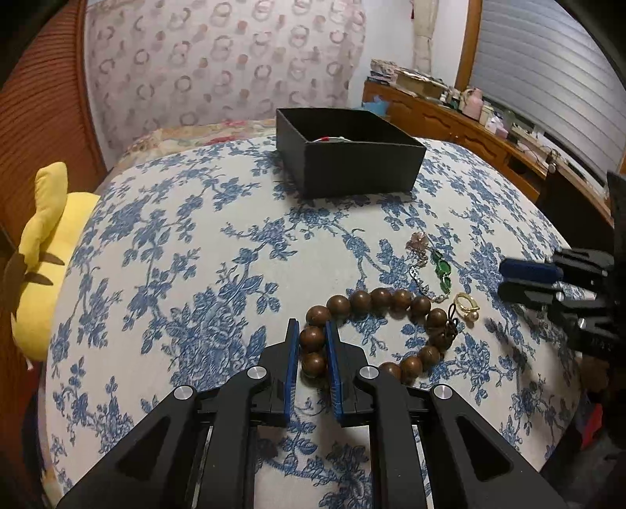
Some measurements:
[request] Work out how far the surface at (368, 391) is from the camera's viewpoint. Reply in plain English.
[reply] 72 mm, roughly.
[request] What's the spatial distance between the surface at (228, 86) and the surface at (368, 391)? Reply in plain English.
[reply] My estimate is 2146 mm.
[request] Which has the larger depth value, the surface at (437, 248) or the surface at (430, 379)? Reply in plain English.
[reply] The surface at (437, 248) is farther.
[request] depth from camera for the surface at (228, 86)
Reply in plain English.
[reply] The surface at (228, 86) sits about 1453 mm away.
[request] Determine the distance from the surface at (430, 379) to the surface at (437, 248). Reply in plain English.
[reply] I get 116 mm.
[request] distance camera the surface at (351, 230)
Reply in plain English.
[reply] 193 mm.
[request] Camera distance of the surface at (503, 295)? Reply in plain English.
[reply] I'd say 129 mm.
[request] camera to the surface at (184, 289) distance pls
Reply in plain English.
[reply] About 145 mm from the camera.
